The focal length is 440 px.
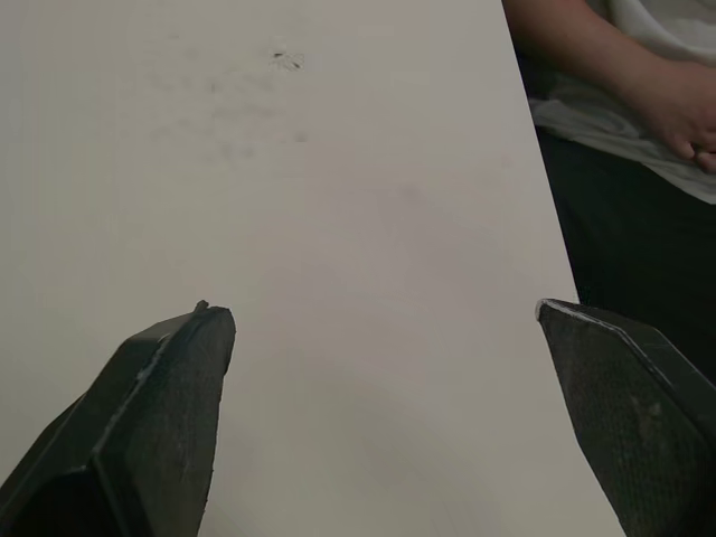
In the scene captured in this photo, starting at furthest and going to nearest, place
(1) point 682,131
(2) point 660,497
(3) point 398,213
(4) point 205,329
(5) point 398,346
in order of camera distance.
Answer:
(1) point 682,131
(3) point 398,213
(5) point 398,346
(4) point 205,329
(2) point 660,497

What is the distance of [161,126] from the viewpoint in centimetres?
18.8

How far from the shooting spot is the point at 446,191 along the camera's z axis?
0.629 feet

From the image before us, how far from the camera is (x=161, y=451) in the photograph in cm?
6.3

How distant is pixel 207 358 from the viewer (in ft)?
0.283

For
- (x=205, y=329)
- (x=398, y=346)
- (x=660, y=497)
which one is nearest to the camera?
(x=660, y=497)

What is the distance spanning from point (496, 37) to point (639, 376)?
24.4cm

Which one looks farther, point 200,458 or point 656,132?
point 656,132

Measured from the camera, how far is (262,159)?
18.8 cm

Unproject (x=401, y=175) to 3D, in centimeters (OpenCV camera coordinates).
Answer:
(2.0, -4.2, 19.3)

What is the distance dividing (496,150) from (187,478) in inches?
7.49

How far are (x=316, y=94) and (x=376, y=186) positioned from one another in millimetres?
60

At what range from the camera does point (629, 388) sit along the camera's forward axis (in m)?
0.068

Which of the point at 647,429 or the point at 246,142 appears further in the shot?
the point at 246,142

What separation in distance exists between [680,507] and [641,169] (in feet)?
1.978

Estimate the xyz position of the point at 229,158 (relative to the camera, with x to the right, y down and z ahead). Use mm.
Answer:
(-53, -47, 186)

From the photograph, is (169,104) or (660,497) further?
(169,104)

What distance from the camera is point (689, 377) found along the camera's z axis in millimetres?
62

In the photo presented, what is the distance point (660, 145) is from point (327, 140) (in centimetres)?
53.6

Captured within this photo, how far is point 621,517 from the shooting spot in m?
0.069

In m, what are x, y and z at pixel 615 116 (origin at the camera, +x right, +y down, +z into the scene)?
(0.332, -0.196, 0.555)

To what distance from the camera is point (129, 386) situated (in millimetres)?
61
